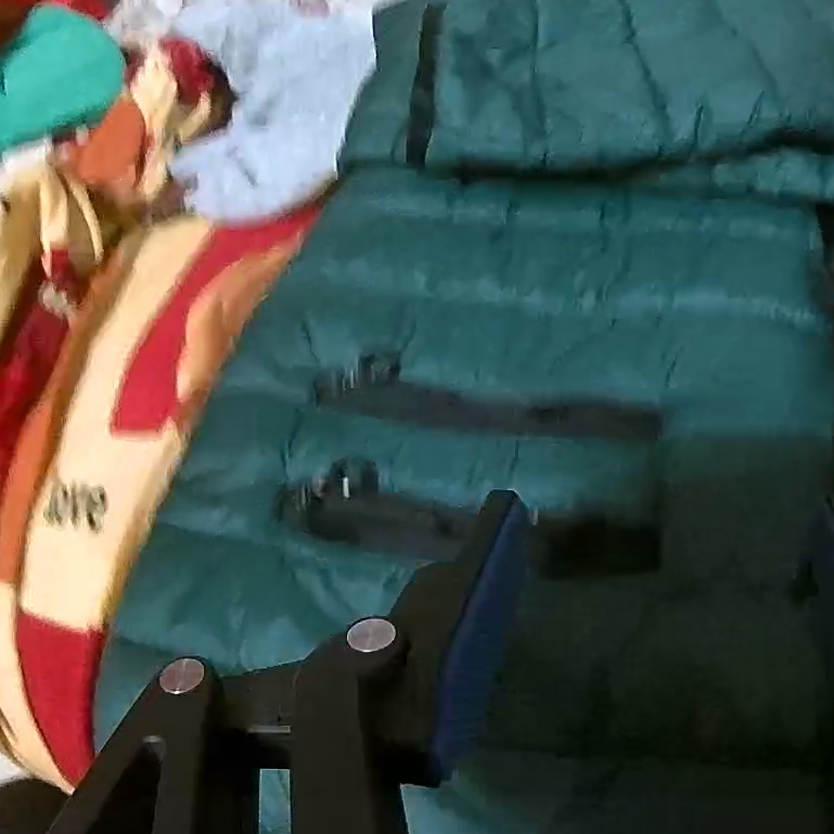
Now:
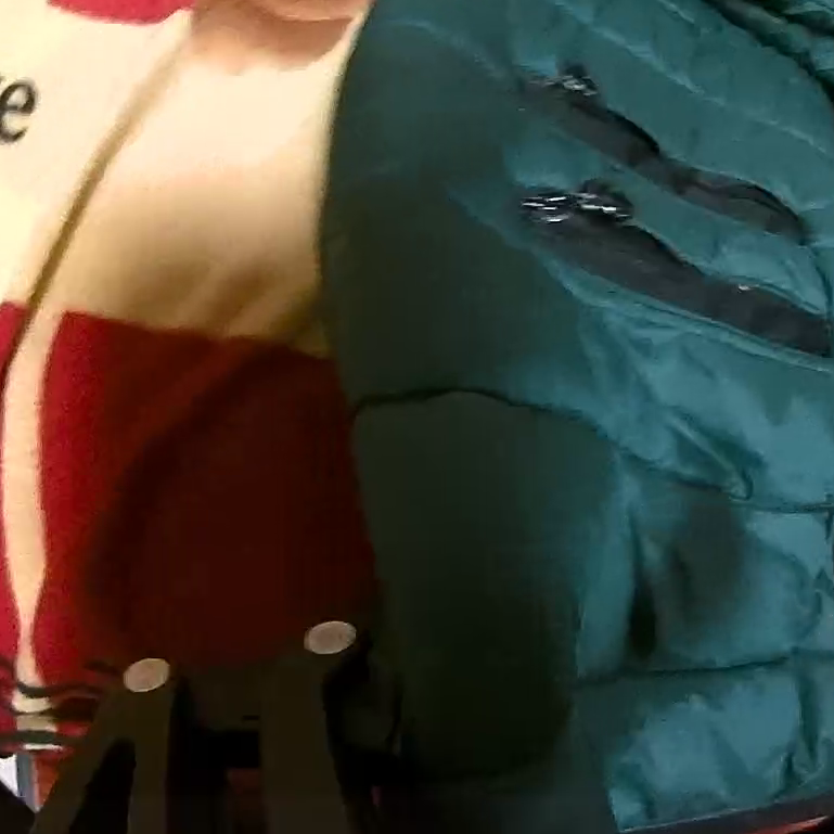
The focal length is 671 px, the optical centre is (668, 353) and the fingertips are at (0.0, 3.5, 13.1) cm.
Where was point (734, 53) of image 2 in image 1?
[642, 234]
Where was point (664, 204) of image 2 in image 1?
[441, 452]
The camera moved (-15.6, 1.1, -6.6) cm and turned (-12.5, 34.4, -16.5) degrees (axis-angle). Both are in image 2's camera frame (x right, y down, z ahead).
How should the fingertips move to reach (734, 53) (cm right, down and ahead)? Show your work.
Same point in image 1: (642, 234)
Lens distortion: significant, but it mostly cancels in the depth
Corrected for the turn = (642, 234) rotated by (12.5, -34.4, 16.5) degrees = (232, -51)
Parallax in x = 232 − 734 = -502 px
Pixels from centre = 232 − 668 = -436 px
Depth = (focal length × move right − pixels from centre × move ahead) ÷ parallax = (671 × (-15.6) − (-436) × (-6.6)) ÷ (-502) = (-10467.6 − 2877.6) ÷ (-502) = -13345.2 ÷ (-502) = 26.6 cm
Right of the camera ≈ 2.9 cm
Down from the camera ≈ -12.9 cm
Offset = (right, down, depth) − fingertips = (2.9, -12.9, 26.6) − (0.0, 3.5, 13.1) = (2.9, -16.4, 13.5) cm
Between the fingers? no
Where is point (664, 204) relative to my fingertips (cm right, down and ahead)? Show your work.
Same point in image 1: (441, 452)
Lens distortion: small
Corrected for the turn = (441, 452) rotated by (12.5, -34.4, 16.5) degrees = (-231, 123)
Parallax in x = -231 − 664 = -895 px
Pixels from centre = -231 − 668 = -899 px
Depth = (focal length × move right − pixels from centre × move ahead) ÷ parallax = (671 × (-15.6) − (-899) × (-6.6)) ÷ (-895) = (-10467.6 − 5933.4) ÷ (-895) = -16401 ÷ (-895) = 18.3 cm
Right of the camera = (x − centre x) × depth ÷ focal length = (664 − 668) × 18.3 ÷ 671 = -0.1 cm
Down from the camera = (y − centre y) × depth ÷ focal length = (204 − 353) × 18.3 ÷ 671 = -4.1 cm
Offset = (right, down, depth) − fingertips = (-0.1, -4.1, 18.3) − (0.0, 3.5, 13.1) = (-0.1, -7.6, 5.2) cm
Between the fingers? no
